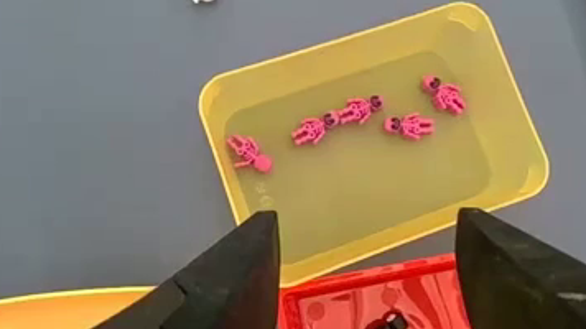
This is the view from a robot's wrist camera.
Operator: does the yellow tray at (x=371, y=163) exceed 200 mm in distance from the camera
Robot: Yes.
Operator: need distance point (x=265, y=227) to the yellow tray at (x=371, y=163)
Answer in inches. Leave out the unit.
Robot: 11.0
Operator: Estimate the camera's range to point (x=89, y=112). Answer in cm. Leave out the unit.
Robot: 36.9
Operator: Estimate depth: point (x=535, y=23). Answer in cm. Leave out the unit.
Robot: 39.4
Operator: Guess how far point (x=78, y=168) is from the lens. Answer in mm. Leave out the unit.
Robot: 363
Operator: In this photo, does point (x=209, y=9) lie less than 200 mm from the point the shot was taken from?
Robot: No.
